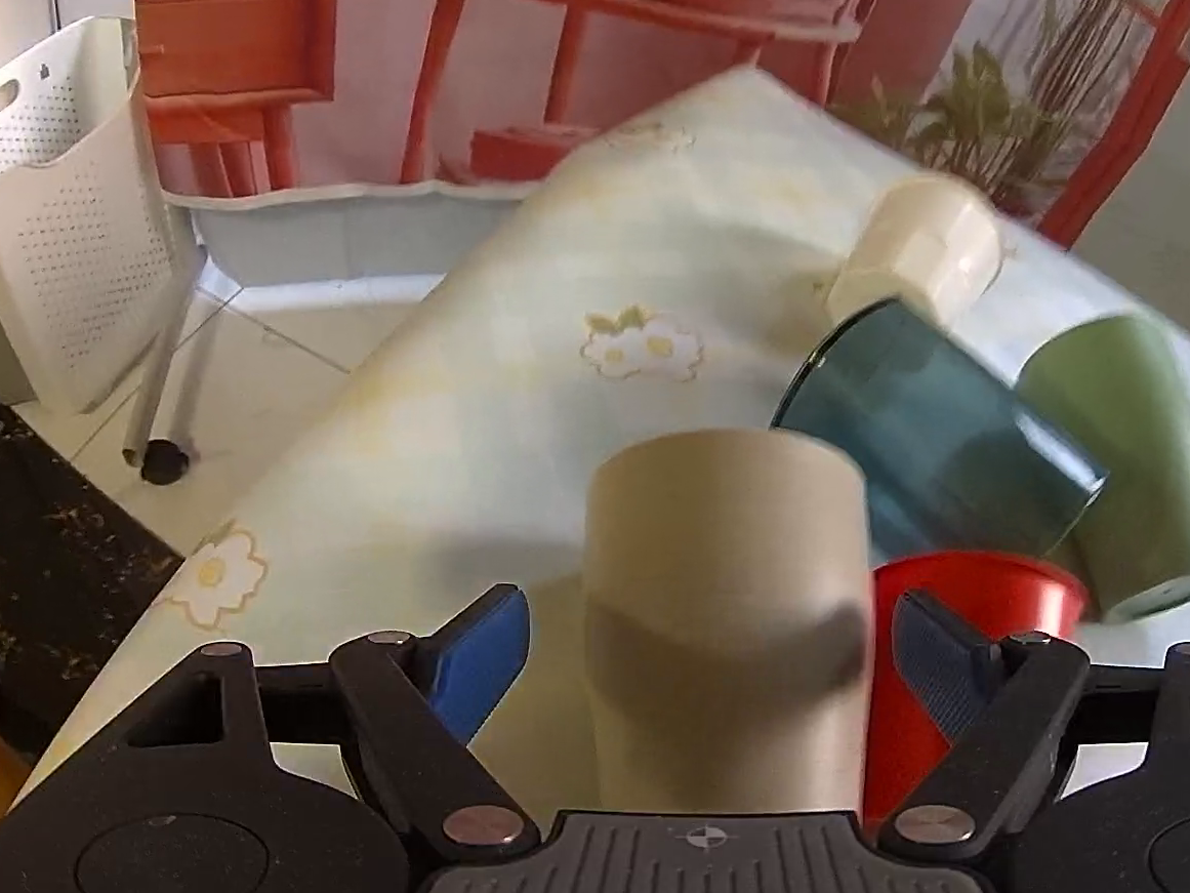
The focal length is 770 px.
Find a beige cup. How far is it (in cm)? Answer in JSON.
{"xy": [930, 241], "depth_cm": 28.2}
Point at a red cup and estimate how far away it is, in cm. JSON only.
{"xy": [1004, 593], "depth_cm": 17.3}
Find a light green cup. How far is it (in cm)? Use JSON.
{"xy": [1107, 379], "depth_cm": 25.3}
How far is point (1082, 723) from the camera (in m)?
0.088
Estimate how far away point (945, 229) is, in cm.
28.7
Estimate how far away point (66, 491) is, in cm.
59.1
